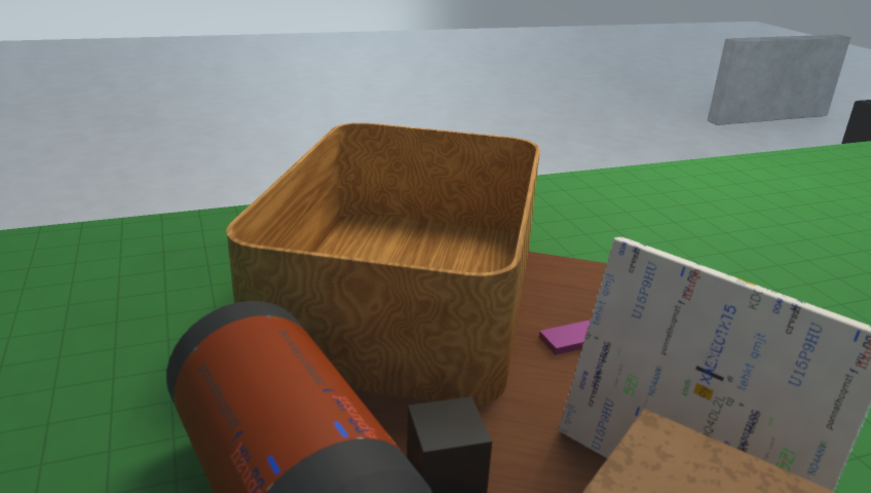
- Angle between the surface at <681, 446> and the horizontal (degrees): 0
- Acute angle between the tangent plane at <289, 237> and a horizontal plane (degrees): 90
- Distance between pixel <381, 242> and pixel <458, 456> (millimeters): 255
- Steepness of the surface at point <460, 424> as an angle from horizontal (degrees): 0
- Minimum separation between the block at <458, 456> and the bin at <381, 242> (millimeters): 30
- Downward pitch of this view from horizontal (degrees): 27
